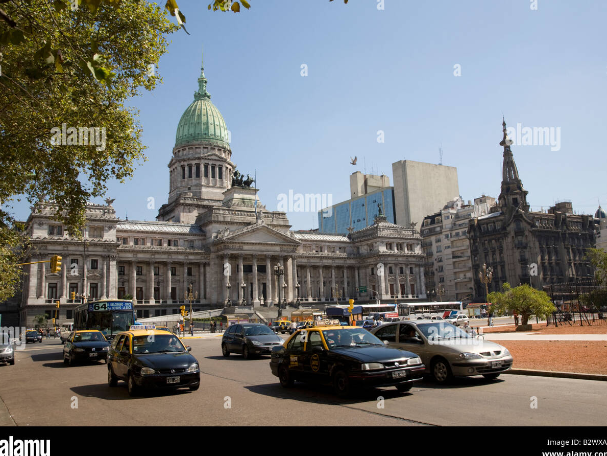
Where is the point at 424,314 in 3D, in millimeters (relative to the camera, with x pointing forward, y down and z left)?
(60253, 10881, -15197)

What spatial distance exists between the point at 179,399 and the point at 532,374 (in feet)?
32.9

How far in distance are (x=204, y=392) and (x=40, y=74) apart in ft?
28.3

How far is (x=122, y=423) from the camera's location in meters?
9.35

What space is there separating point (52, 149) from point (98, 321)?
40.6 ft

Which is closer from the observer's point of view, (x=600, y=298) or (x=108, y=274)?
(x=600, y=298)

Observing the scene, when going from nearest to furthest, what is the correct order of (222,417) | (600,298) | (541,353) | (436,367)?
(222,417) → (436,367) → (541,353) → (600,298)

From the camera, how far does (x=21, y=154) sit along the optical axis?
55.0ft

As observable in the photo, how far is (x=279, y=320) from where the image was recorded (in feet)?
178

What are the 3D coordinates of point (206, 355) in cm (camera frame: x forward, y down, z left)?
(2524, 670, 510)

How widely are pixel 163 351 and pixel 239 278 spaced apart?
202 feet

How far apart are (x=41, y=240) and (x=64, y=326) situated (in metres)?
14.1

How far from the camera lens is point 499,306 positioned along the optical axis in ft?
105

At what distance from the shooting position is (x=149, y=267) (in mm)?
74567

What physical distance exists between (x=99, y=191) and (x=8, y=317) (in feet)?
239

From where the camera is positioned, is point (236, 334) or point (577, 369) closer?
point (577, 369)

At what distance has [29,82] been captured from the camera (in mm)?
15432

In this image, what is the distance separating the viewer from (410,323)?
569 inches

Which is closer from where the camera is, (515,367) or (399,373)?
(399,373)

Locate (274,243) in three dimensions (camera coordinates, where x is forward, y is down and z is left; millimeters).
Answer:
(78702, 2479, 4784)

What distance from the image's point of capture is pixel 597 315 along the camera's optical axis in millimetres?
46436

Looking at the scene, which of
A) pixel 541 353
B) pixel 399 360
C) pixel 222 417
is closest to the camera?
pixel 222 417

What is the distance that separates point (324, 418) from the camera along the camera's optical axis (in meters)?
8.90
